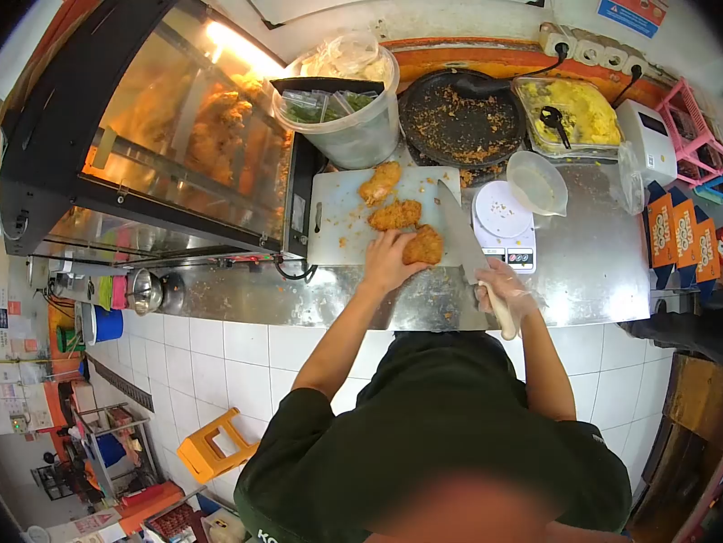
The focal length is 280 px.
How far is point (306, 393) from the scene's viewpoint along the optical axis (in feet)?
1.341

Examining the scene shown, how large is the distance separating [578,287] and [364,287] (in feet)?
1.570

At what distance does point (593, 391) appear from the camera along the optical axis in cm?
106.5

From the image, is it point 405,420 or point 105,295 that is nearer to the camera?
point 405,420

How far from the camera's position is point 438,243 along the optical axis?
54.4 cm

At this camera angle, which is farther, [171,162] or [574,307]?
[574,307]

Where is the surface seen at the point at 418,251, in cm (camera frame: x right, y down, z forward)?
(11.7, -4.1, 56.5)

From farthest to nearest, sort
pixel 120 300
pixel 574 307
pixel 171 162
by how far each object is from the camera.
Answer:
pixel 120 300 → pixel 574 307 → pixel 171 162

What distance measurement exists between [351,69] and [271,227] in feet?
1.191

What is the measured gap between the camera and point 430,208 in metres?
0.583

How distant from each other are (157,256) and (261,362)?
1190 millimetres

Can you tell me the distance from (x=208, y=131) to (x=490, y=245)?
576mm

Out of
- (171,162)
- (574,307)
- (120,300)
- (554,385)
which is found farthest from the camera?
(120,300)

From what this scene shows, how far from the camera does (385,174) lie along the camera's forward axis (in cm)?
59.6

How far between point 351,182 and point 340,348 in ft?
1.269

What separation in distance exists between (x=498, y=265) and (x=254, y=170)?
0.545 metres

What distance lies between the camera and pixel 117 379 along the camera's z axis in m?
2.423

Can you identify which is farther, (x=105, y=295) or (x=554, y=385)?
(x=105, y=295)

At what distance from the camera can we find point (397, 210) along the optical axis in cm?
58.2

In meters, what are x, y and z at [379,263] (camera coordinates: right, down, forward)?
(0.033, -0.014, 0.500)

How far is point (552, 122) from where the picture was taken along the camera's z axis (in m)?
0.470

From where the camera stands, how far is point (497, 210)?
0.523 metres

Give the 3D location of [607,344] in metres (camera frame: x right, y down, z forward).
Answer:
(1.412, 0.406, 1.083)
